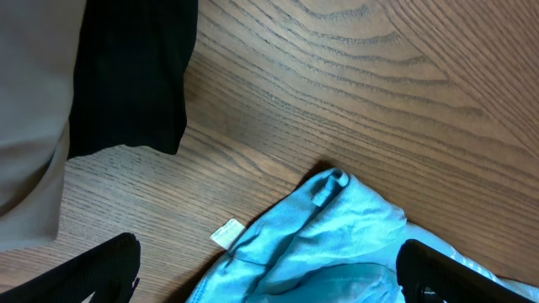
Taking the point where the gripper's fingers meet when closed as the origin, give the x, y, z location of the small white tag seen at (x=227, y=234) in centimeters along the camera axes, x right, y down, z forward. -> (-3.4, 3.4, 13.0)
